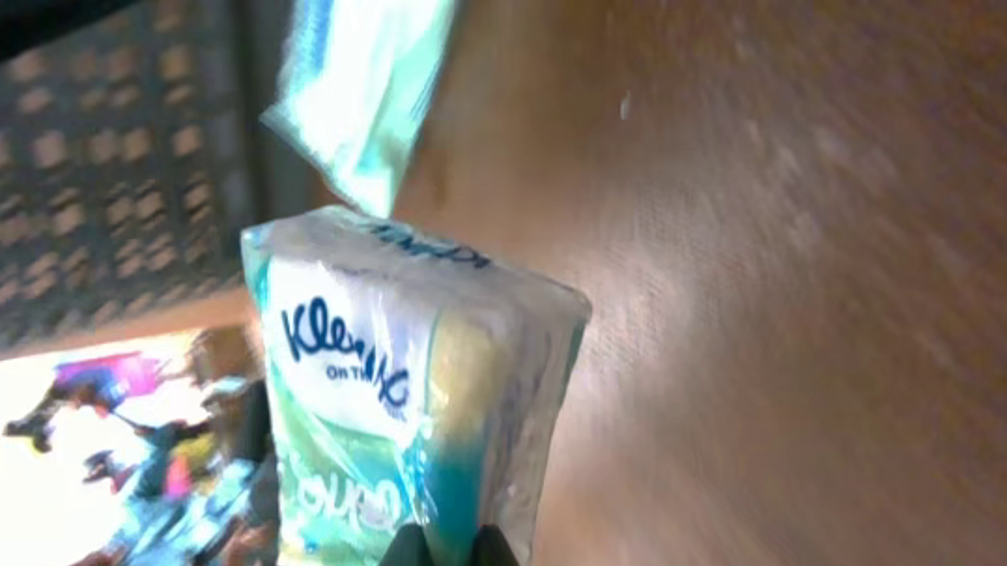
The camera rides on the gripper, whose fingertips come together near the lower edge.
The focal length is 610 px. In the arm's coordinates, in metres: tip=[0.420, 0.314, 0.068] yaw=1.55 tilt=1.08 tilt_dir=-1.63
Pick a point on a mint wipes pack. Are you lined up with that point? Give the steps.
Mint wipes pack: at (423, 337)
Going straight down, the gripper lands at: (761, 436)
Error right in the image ≈ -0.004 m
Error up in the image ≈ 0.037 m
Image right, in the arm's axes = (cos(yaw), sin(yaw)) = (cos(1.55), sin(1.55)) = (0.021, 1.000)
Image up, in the arm's axes = (-sin(yaw), cos(yaw)) = (-1.000, 0.021)
Move = error right * image right + error up * image up = -0.004 * (0.021, 1.000) + 0.037 * (-1.000, 0.021) = (-0.037, -0.003) m
Target = tip + move = (0.420, 0.314) + (-0.037, -0.003) = (0.383, 0.311) m
Distance to move = sqrt((-0.037)^2 + (-0.003)^2) = 0.037 m
Lined up (within 0.02 m)? 0.037 >= 0.02, so no
